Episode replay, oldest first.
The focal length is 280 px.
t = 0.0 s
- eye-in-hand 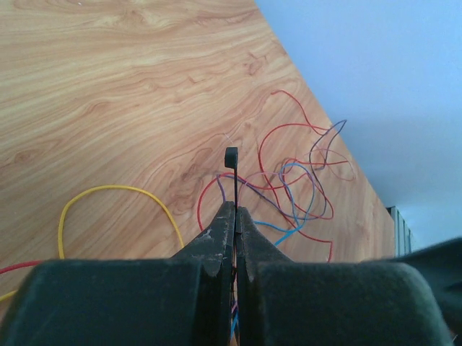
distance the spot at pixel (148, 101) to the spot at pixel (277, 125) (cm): 20.0
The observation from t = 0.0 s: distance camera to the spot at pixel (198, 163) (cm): 25.0
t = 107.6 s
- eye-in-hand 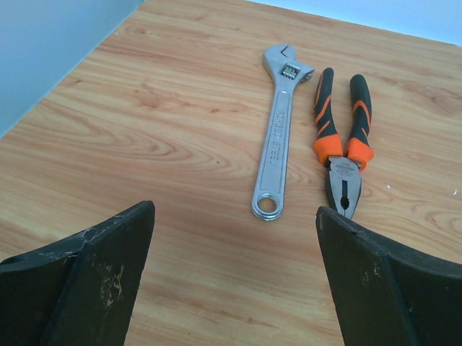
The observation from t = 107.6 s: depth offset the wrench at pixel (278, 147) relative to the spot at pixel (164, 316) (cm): 8.3
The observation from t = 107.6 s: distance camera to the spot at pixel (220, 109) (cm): 30.4
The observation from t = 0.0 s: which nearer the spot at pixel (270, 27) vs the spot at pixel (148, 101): spot at pixel (148, 101)
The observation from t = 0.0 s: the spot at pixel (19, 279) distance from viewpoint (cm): 13.4
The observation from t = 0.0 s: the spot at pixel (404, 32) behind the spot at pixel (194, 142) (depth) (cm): 23.1
